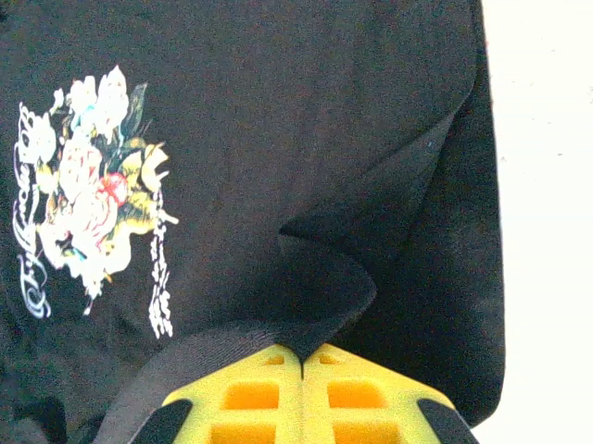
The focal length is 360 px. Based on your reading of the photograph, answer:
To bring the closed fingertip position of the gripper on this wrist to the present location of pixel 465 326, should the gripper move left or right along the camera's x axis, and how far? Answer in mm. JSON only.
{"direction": "right", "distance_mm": 68}

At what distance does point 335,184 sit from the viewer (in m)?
0.19

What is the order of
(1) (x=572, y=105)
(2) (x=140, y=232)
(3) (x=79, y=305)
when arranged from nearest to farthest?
(1) (x=572, y=105), (2) (x=140, y=232), (3) (x=79, y=305)

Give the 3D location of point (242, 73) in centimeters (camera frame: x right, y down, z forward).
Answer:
(-3.5, -9.7, 23.0)

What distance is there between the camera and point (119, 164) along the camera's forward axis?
0.996 ft

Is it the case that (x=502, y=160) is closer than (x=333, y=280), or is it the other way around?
(x=502, y=160)

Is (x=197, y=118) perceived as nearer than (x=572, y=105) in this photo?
No

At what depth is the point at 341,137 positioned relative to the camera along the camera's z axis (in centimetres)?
19.1

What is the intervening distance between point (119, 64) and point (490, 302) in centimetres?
32.6

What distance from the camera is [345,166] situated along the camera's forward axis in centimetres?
18.9

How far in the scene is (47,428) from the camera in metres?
0.37

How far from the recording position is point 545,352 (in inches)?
5.63

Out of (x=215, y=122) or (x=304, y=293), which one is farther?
(x=215, y=122)

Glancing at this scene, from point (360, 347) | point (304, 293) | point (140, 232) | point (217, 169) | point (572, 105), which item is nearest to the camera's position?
point (572, 105)

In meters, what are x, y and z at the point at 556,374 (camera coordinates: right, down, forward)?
(0.102, 0.058, 0.141)

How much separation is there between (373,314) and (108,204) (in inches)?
9.87

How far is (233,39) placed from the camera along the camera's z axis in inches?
9.22

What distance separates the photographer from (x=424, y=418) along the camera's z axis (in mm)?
59

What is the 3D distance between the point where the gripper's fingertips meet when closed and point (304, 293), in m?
0.10

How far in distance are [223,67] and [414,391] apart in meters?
0.23

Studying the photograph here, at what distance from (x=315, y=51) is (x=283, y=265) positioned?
122 mm

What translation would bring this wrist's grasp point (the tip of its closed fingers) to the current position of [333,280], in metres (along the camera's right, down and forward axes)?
(0.016, -0.007, 0.088)

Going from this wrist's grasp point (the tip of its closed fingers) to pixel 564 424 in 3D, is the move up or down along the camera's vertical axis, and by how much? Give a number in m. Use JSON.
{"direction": "down", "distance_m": 0.043}

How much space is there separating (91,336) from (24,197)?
0.20m

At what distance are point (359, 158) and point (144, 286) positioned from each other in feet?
0.65

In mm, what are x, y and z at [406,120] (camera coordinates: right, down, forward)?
(51, -50, 171)

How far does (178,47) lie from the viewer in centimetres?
26.5
